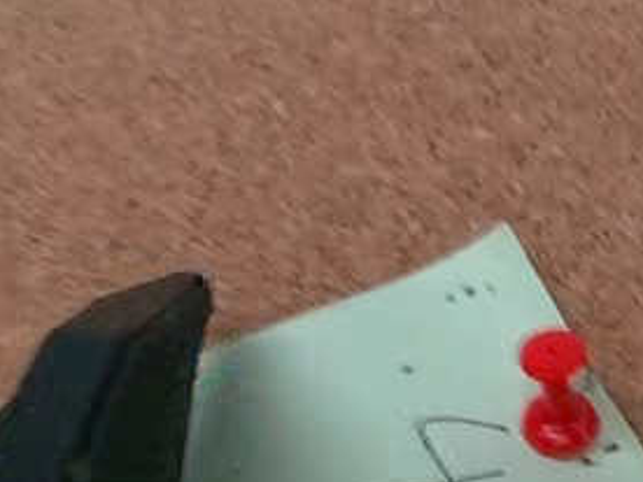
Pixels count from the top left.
Measured in 3D, the distance from the red pushpin seen at (555, 387) to the spot at (348, 259) is 0.035 m.
Depth-wise, of the spot at (19, 5) and the red pushpin seen at (555, 387), the nearer is the red pushpin seen at (555, 387).
The spot at (320, 338) appears at a camera distance of 0.111 m.
Straight-line distance, the spot at (462, 369) to the spot at (138, 399): 0.040 m.
In this photo, of the spot at (138, 399) and the spot at (488, 278), the one closer to the camera is the spot at (138, 399).
The picture puts the spot at (415, 285) at a depth of 0.114 m.
The depth at the spot at (462, 369) is 0.106 m.
The distance between the lens and the spot at (348, 259) is 0.118 m.
